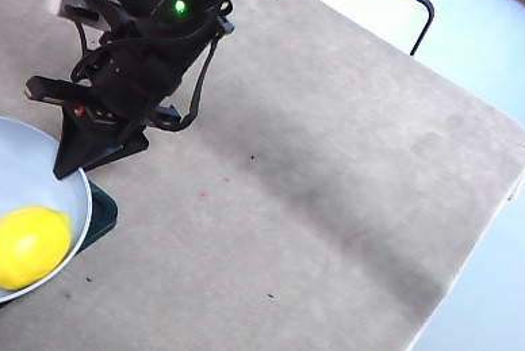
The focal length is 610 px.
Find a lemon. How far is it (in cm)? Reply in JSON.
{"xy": [27, 241], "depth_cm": 48.1}
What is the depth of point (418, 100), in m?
0.87
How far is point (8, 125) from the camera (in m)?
0.60
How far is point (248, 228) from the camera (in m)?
0.64
